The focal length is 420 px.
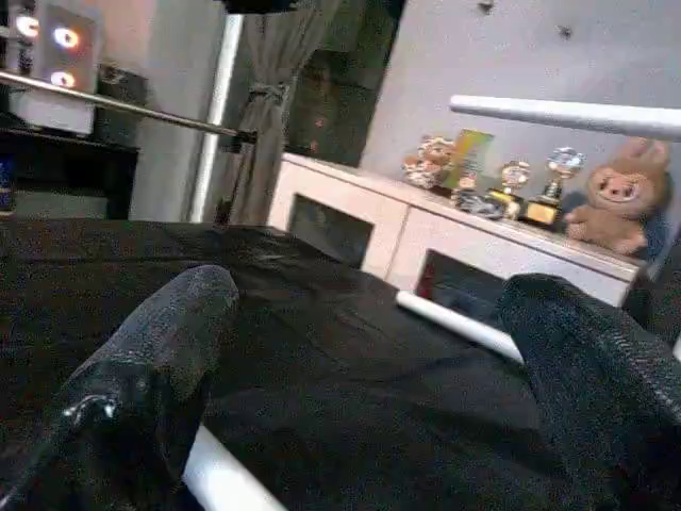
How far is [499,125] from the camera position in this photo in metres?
0.864

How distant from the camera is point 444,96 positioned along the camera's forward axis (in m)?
0.971

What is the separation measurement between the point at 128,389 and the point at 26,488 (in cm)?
1.4

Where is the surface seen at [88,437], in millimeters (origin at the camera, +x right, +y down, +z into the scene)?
(-31, 22, 51)

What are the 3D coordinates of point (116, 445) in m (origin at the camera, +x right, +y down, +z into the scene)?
(-0.029, 0.024, 0.053)

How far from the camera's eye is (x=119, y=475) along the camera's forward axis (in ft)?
0.181

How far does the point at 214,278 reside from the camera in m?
0.088

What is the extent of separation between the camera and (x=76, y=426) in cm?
5.0

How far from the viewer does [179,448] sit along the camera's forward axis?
6.6cm

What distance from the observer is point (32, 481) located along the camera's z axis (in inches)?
1.87

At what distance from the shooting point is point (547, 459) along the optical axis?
0.419 metres

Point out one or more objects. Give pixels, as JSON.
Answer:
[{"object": "plush toy", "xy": [612, 196]}, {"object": "white cabinet", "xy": [426, 240]}]
